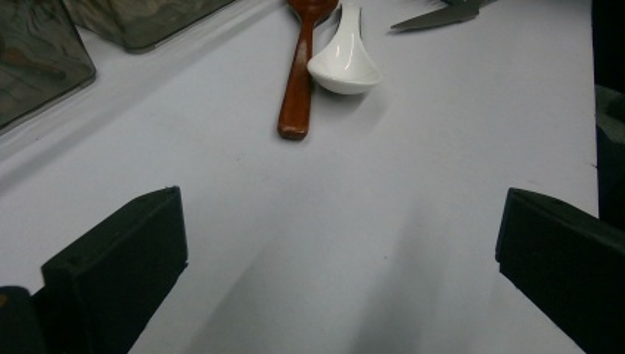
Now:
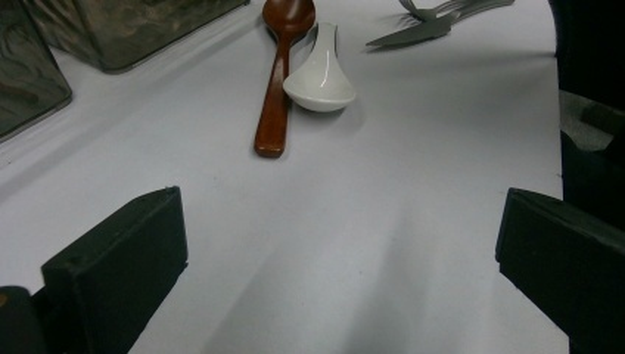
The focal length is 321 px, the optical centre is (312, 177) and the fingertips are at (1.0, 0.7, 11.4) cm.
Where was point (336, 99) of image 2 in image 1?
[362, 81]
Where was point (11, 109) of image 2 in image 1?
[37, 86]
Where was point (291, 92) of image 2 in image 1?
[315, 73]
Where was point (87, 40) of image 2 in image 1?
[111, 17]
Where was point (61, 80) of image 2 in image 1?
[86, 58]
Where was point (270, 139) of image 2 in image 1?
[293, 121]
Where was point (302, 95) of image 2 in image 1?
[327, 76]
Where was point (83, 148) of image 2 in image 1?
[107, 126]
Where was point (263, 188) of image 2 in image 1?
[286, 170]
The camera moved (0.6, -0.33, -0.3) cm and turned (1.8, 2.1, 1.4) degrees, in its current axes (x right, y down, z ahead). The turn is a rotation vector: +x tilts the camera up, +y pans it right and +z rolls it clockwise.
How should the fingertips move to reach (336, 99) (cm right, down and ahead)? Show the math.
Same point in image 1: (362, 81)
Lens distortion: small, but the point shifts too little to triangulate reliably
Depth ≈ 17.1 cm
Right of the camera = (x - centre x) * depth / focal length = (336 - 312) * 17.1 / 321 = 1.3 cm
Down from the camera = (y - centre y) * depth / focal length = (99 - 177) * 17.1 / 321 = -4.2 cm
Offset = (right, down, depth) - fingertips = (1.3, -4.2, 17.1) - (1.0, 0.7, 11.4) = (0.3, -4.9, 5.7) cm
Between the fingers? no
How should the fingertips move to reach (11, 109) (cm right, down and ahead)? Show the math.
Same point in image 1: (37, 86)
Lens distortion: small
With the camera's turn undone = (37, 86) rotated by (-1.8, -2.1, -1.4) degrees = (16, 101)
Parallax in y = 101 - 109 = -8 px, too small to triangulate
Depth ≈ 15.3 cm
Right of the camera ≈ -14.5 cm
Down from the camera ≈ -3.2 cm
Offset = (right, down, depth) - fingertips = (-14.5, -3.2, 15.3) - (1.0, 0.7, 11.4) = (-15.5, -3.9, 3.9) cm
Between the fingers? no
